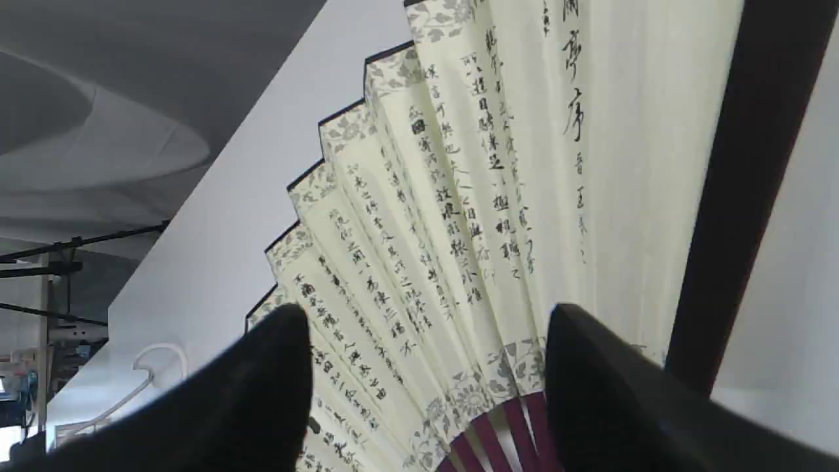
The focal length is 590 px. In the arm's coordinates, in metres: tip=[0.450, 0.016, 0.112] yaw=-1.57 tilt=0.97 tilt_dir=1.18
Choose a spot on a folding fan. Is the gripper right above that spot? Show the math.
Folding fan: at (496, 198)
Where the gripper would land: (728, 294)
Gap right in the image ≈ -0.104 m
Gap up in the image ≈ 0.028 m
Image right, in the arm's axes = (cos(yaw), sin(yaw)) = (cos(-1.57), sin(-1.57)) = (0.001, -1.000)
Image up, in the arm's axes = (-sin(yaw), cos(yaw)) = (1.000, 0.001)
Move = gap right · image right + gap up · image up = -0.104 · (0.001, -1.000) + 0.028 · (1.000, 0.001) = (0.028, 0.104) m
Goal = tip + move = (0.450, 0.016) + (0.028, 0.104) = (0.478, 0.120) m
Distance to move = √(0.028² + 0.104²) = 0.108 m
Lined up (within 0.02 m)? 0.108 ≥ 0.02, so no
